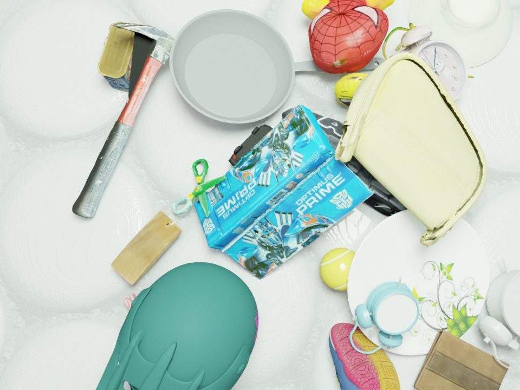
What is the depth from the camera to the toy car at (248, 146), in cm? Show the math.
Opposite edges: (229, 162), (267, 125)
True size across the view ≈ 8.7 cm
Size in pixels = √((267 - 229)² + (162 - 125)²) = 53 px
Focal length ≈ 500 px
Distance = focal length · true size / size in pixels = 500 · 8.7 / 53 = 82.1 cm
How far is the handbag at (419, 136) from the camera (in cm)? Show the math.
Opposite edges: (357, 87), (473, 202)
True size across the view ≈ 23.0 cm
Size in pixels = √((473 - 357)² + (202 - 87)²) = 163 px
Distance = focal length · true size / size in pixels = 500 · 23.0 / 163 = 70.6 cm
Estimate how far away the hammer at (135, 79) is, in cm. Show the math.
Opposite edges: (145, 25), (85, 218)
True size across the view ≈ 32.2 cm
Size in pixels = √((145 - 85)² + (218 - 25)²) = 202 px
Distance = focal length · true size / size in pixels = 500 · 32.2 / 202 = 79.7 cm
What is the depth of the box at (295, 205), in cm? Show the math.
Opposite edges: (206, 237), (328, 140)
True size across the view ≈ 23.0 cm
Size in pixels = √((328 - 206)² + (237 - 140)²) = 156 px
Distance = focal length · true size / size in pixels = 500 · 23.0 / 156 = 73.7 cm
